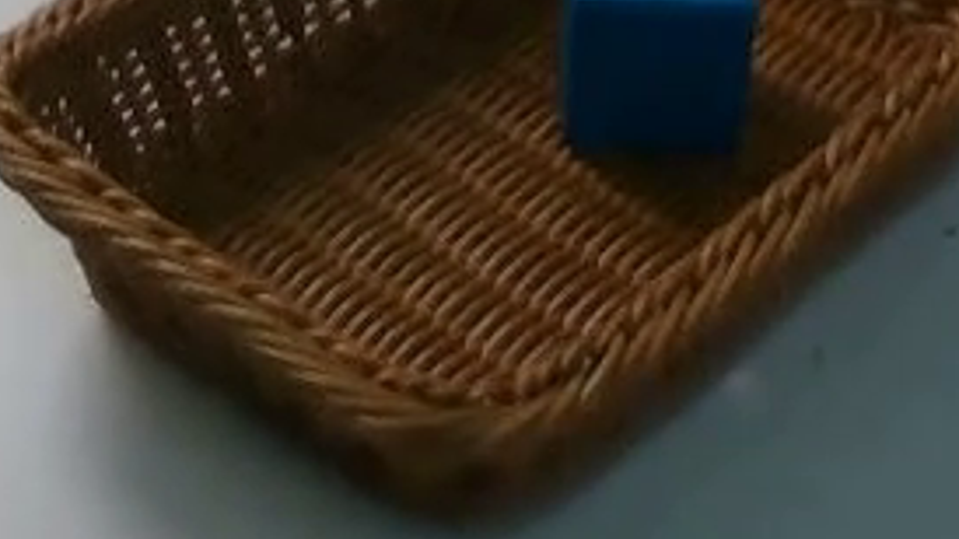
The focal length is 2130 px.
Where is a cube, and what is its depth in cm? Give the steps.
Location: (656, 22)
Edges: (565, 24), (754, 24)
Apparent size = 754 - 565 = 189 px
Actual size ~ 5.1 cm
Depth = focal length * actual size / apparent size = 2130 * 5.1 / 189 = 57.5 cm
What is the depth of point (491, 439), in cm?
46.9
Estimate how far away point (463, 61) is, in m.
0.655
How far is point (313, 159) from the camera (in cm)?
62.4
